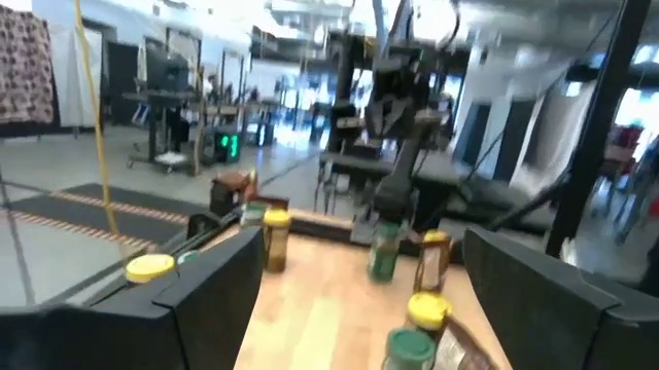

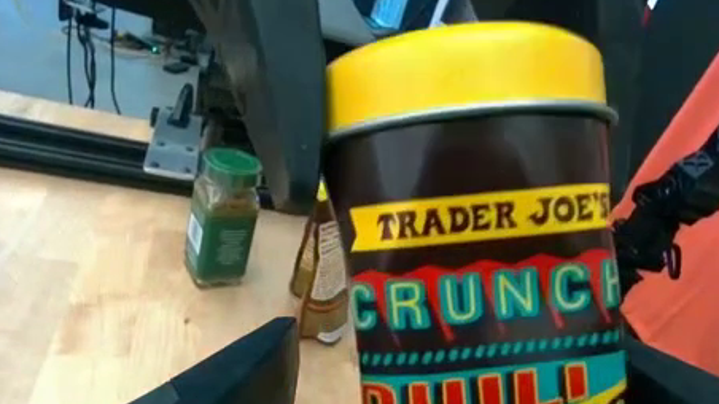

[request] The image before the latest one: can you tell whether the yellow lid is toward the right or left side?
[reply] left
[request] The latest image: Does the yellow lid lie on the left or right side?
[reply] right
